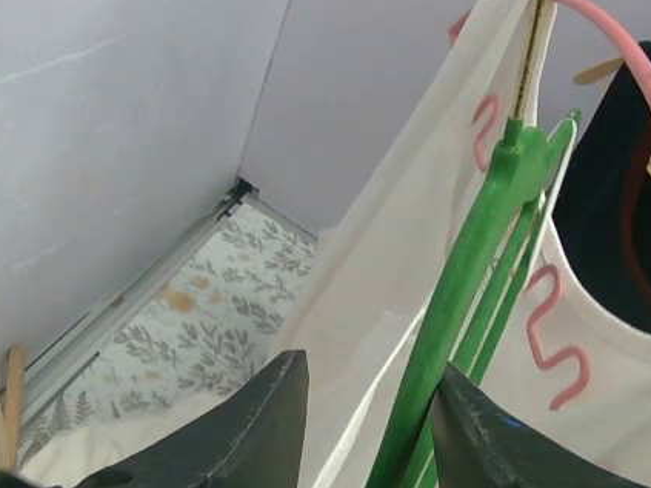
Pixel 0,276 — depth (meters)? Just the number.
0.506
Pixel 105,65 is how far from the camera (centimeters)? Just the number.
46.9
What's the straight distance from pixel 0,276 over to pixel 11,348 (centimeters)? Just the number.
11.8
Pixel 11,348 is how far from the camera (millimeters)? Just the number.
590
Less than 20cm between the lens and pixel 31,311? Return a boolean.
false
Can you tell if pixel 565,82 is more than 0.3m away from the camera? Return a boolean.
true
